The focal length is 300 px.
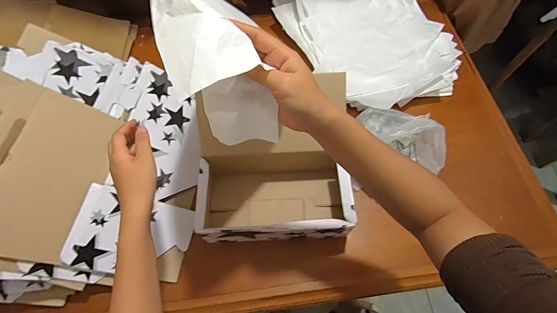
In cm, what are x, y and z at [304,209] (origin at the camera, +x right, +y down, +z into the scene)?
(5.4, 11.0, 62.3)

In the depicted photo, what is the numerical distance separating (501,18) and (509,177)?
50.4cm

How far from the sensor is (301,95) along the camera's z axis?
0.969ft

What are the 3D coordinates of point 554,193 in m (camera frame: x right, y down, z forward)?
(1.189, 0.159, 1.291)

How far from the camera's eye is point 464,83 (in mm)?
738

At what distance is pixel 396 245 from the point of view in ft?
1.893

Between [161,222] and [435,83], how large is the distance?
0.692m

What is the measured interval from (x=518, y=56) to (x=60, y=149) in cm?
141.4

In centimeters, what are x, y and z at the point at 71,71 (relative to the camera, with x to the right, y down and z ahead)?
(-39.4, -16.2, 57.2)

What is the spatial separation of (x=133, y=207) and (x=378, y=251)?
454 mm

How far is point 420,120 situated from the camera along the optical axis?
57.4 cm

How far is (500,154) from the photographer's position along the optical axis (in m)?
0.664

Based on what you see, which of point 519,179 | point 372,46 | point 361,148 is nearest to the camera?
point 361,148

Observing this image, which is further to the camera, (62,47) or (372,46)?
(372,46)

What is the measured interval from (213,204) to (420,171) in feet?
1.387

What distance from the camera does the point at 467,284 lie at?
0.283 metres

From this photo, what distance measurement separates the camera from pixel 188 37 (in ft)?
0.871

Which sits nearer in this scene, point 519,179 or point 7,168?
point 7,168

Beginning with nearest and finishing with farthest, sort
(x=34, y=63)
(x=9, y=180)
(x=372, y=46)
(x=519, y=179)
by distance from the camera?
(x=9, y=180) < (x=34, y=63) < (x=519, y=179) < (x=372, y=46)

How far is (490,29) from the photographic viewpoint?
0.865 m

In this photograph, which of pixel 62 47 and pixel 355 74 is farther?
pixel 355 74

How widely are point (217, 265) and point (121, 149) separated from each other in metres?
0.309

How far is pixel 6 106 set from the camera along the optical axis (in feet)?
1.603
